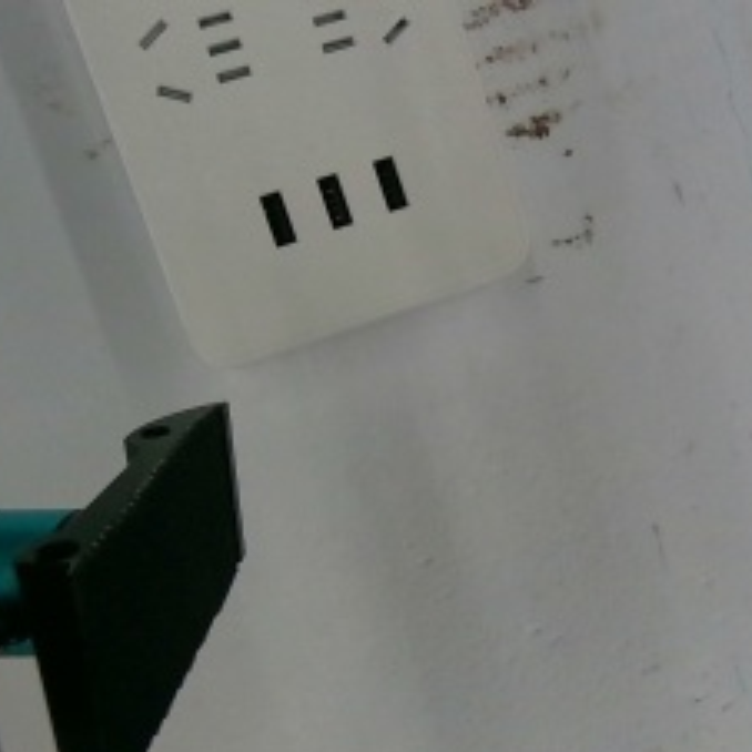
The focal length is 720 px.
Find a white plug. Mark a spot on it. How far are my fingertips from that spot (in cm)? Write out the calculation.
Where the fingertips would meet: pixel (498, 454), depth ~ 11.2 cm
White plug: pixel (307, 141), depth ~ 16.7 cm
Forward = object depth - fingertip depth = 16.7 - 11.2 = 5.5 cm
Right of the fingertips ~ -4.0 cm
Down from the fingertips ~ -6.8 cm
Distance = sqrt(forward**2 + right**2 + down**2) = sqrt(5.5**2 + (-4.0)**2 + (-6.8)**2) = 9.6 cm
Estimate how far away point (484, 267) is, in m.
0.174
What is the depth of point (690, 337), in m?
0.212
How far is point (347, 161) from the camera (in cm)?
16.9
